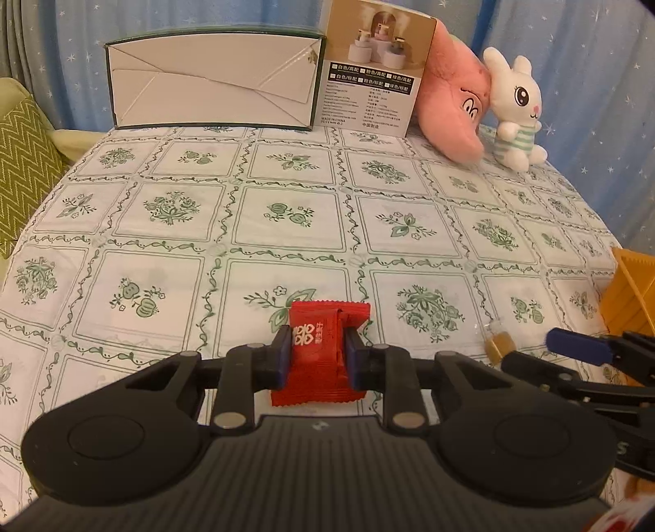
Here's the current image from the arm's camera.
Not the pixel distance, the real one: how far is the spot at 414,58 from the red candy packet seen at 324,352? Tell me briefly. Estimated: 36 cm.
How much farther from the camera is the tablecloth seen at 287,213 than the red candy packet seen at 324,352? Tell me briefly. Close to 11 cm.
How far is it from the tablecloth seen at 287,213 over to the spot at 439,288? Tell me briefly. 13 cm or so.
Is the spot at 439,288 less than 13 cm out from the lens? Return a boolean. false
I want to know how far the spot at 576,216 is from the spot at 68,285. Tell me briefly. Estimated: 62 cm.
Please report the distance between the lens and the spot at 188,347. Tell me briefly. Looks like 16 cm.
